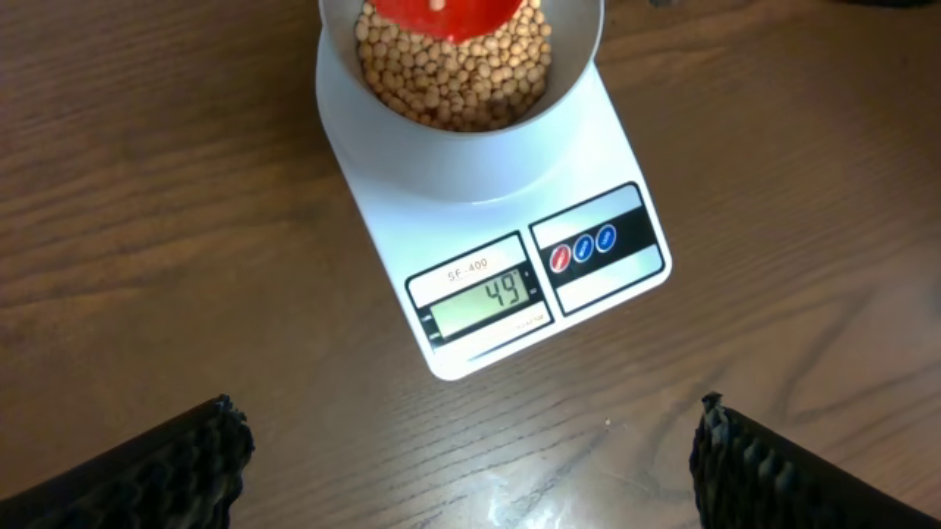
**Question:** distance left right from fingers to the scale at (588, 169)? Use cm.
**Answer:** 6.4 cm right

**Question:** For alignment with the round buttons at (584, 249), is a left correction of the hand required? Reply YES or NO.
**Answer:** NO

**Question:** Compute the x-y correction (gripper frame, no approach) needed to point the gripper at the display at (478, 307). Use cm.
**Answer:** 0.3 cm right and 6.2 cm down

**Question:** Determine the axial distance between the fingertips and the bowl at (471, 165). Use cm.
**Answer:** 14.9 cm

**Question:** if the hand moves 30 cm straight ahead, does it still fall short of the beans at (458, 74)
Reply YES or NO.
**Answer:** NO

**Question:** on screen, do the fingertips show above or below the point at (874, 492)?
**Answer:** above

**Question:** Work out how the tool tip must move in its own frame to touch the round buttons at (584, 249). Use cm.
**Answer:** 6.2 cm right, 3.7 cm down and 17.3 cm forward

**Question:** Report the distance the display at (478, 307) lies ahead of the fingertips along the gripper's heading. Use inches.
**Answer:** 6.0 in

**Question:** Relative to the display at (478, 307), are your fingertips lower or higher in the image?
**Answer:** lower

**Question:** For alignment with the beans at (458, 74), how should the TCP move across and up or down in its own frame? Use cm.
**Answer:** 0.7 cm left and 5.4 cm up

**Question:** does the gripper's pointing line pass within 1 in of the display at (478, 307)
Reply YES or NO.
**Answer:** NO

